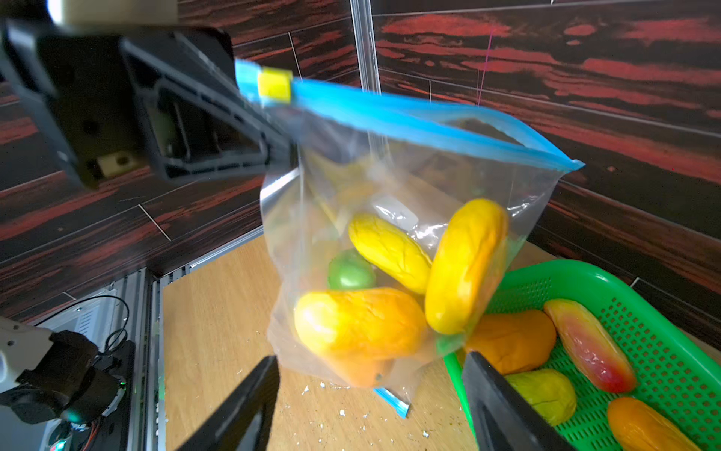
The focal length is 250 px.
Operator: If the yellow slider were removed, would the number of items to the left of the gripper, from the camera's view, go down?
Robot: yes
Operator: If the image centre were the origin and the x-axis pointed left, would the green basket near (584, 269)'s x value be negative or positive?
Robot: negative
Operator: Looking through the wrist camera, on which side of the gripper would you find the yellow slider: right or left?
Robot: left
